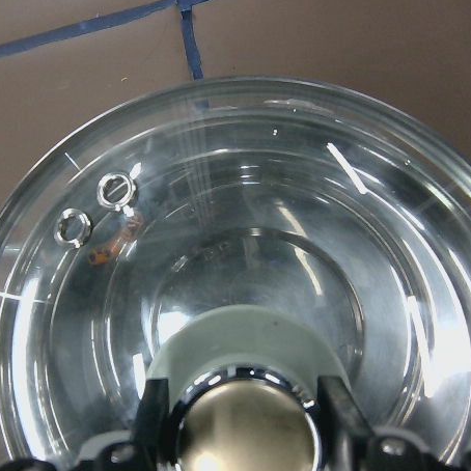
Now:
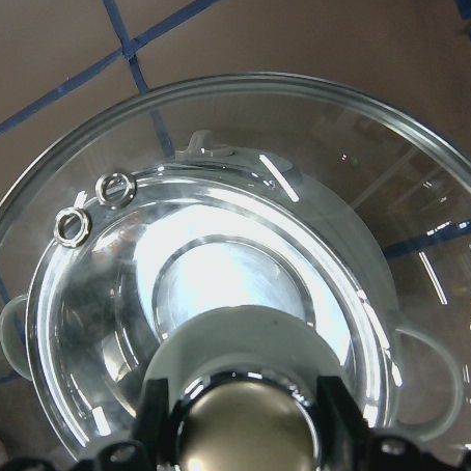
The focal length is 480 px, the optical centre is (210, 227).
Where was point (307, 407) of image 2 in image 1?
moved
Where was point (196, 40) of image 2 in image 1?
[269, 11]
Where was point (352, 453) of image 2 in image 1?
on the gripper
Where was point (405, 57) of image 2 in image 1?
out of view
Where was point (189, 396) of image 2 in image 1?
moved
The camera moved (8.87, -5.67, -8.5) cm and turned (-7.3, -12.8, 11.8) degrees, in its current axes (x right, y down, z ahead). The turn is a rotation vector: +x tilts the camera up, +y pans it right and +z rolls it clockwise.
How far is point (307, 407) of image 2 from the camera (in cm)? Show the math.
In image 1: it moved, so can't triangulate
Depth ≈ 13.3 cm
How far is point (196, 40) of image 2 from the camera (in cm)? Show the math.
In image 1: (269, 11)
Lens distortion: small
Without the rotation = (269, 11) rotated by (7.3, 12.8, -11.8) degrees = (332, -100)
Disparity in y = -100 - 40 = -140 px
Pixels from centre = -100 - 227 = -327 px
Depth = (focal length · move down - pixels from centre · move ahead) / disparity = (480 · (-5.67) - (-327) · (-8.5)) / (-140) = (-2721.6 - 2779.5) / (-140) = -5501.1 / (-140) = 39.3 cm
